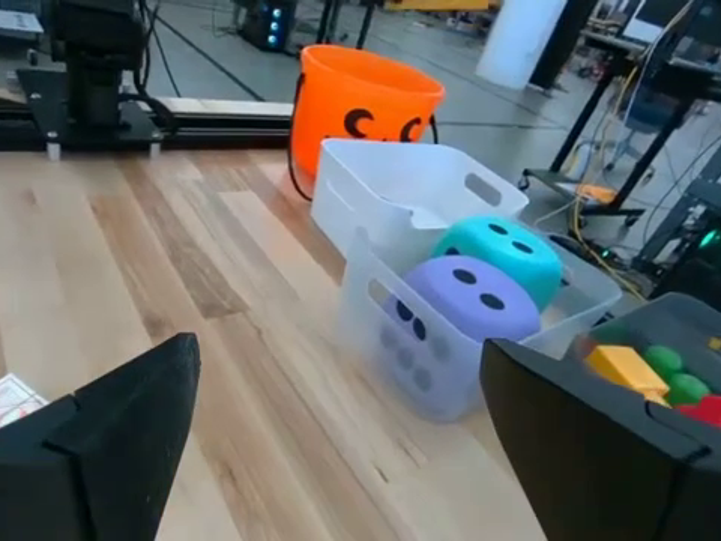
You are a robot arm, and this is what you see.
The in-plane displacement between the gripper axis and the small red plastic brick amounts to 0.27 meters right and 0.15 meters down.
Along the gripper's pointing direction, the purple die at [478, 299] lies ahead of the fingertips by 0.20 meters.
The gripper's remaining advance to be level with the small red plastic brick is 0.18 meters.
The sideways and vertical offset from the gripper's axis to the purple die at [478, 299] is 0.11 meters right and 0.07 meters down.
